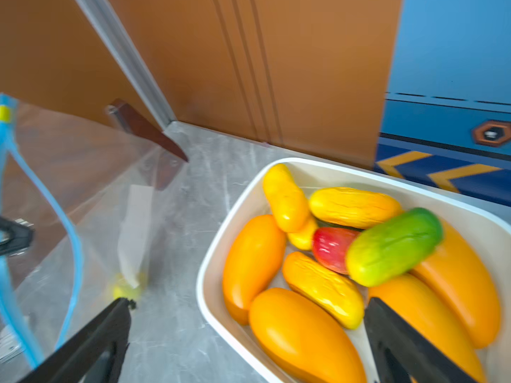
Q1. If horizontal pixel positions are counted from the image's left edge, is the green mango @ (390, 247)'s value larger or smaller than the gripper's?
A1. larger

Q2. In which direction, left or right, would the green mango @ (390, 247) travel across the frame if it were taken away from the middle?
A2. right

